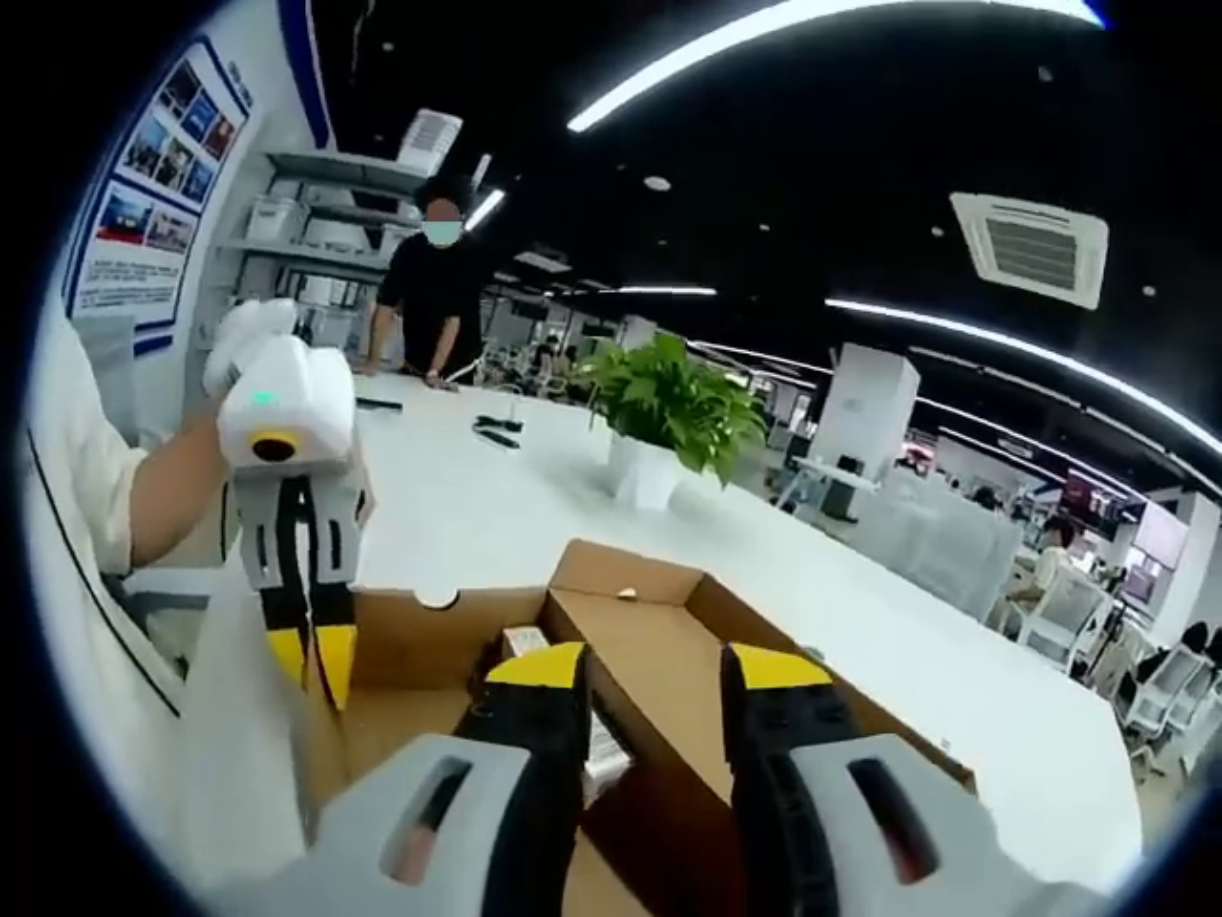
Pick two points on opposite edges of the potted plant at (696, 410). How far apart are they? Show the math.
Physical span ≈ 26.3 cm
Opposite edges: (613, 432), (752, 396)
Span in pixels = √((752 - 613)² + (432 - 396)²) = 144 px
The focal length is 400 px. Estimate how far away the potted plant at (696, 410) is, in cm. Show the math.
Depth = focal length · physical span / span in pixels = 400 · 26.3 / 144 = 73.1 cm
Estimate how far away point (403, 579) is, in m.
0.327
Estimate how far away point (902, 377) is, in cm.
453.4
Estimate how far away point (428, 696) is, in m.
0.215
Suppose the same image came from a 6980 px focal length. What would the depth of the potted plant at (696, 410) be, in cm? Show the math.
Depth = focal length · physical span / span in pixels = 6980 · 26.3 / 144 = 1274.8 cm
